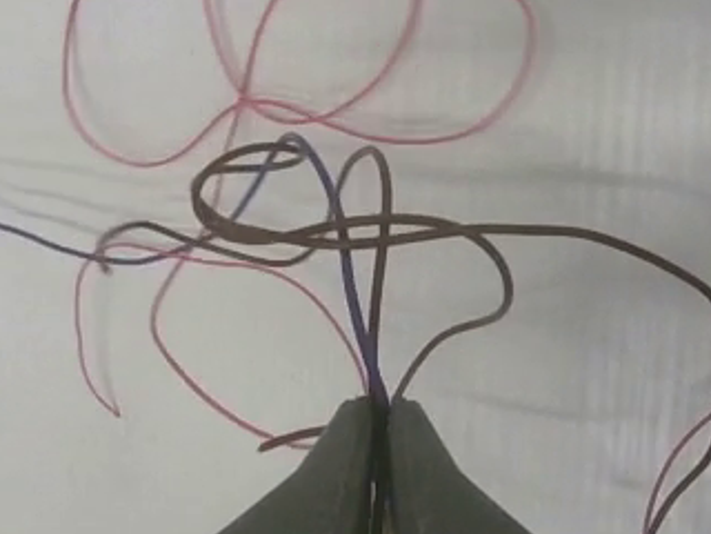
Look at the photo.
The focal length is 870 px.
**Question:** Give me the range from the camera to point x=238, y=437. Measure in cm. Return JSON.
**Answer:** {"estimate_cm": 30}

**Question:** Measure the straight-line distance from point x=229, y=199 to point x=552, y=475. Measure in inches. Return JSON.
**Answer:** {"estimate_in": 5}

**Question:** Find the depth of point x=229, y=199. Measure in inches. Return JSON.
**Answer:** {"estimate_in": 11}

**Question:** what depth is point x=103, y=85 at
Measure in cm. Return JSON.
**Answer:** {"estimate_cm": 30}

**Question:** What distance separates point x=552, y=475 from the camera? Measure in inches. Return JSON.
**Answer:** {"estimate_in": 10}

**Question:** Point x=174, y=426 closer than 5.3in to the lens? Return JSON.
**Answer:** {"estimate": false}

